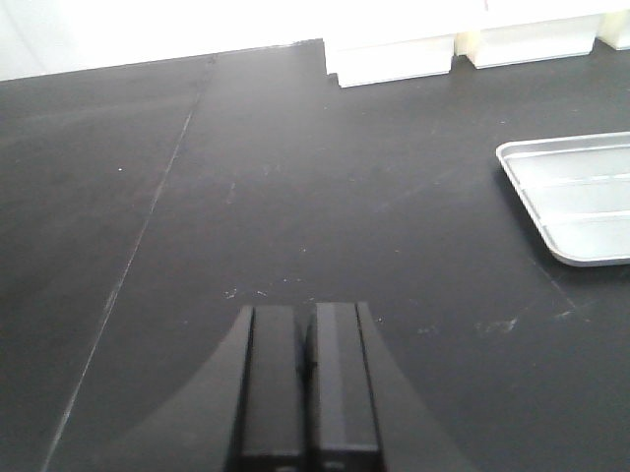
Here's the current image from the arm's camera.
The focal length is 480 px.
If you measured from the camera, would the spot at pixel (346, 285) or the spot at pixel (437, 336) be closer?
The spot at pixel (437, 336)
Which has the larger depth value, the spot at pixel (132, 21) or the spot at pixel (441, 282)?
The spot at pixel (132, 21)
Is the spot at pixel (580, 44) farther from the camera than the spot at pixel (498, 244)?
Yes
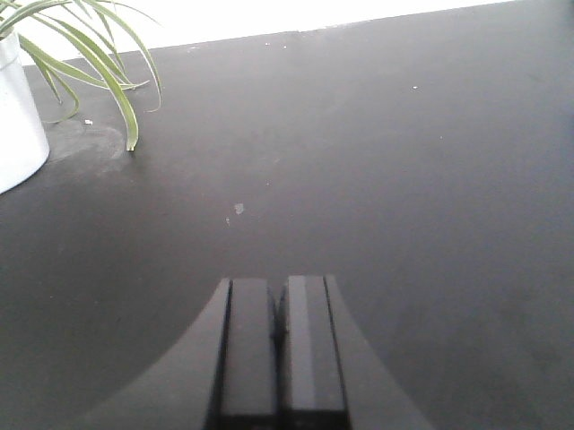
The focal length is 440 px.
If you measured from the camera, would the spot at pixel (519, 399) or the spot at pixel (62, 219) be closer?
The spot at pixel (519, 399)
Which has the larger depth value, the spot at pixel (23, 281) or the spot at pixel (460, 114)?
The spot at pixel (460, 114)
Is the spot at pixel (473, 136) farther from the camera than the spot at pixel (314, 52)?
No
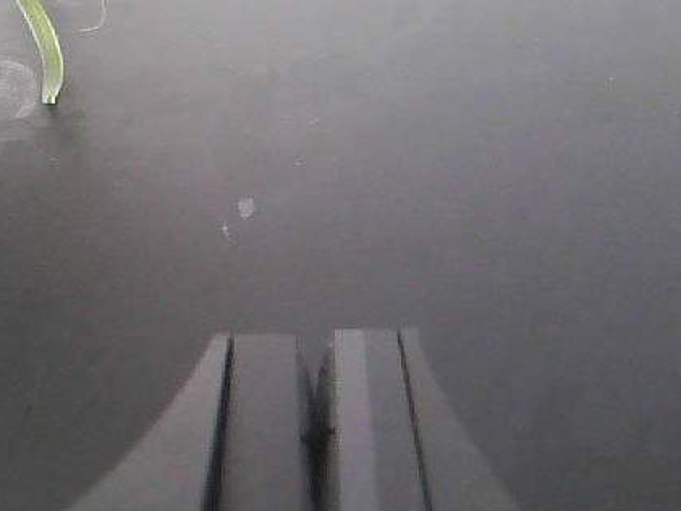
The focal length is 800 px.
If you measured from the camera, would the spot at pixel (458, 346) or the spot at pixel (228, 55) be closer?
The spot at pixel (458, 346)
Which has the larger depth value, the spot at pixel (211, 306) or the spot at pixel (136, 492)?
The spot at pixel (211, 306)
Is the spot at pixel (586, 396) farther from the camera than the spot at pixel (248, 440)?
Yes
